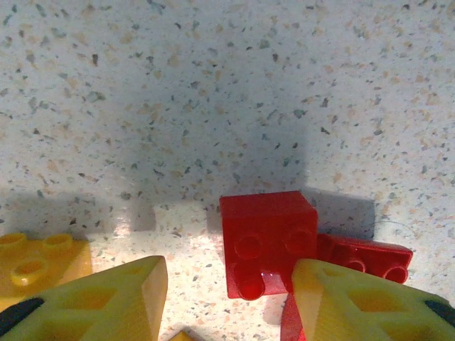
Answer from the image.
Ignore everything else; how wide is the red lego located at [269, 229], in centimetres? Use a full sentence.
To grasp the red lego located at [269, 229], the gripper must open about 3.1 cm.
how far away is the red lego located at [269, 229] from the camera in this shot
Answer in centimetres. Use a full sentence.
The camera depth at the red lego located at [269, 229] is 9.0 cm.
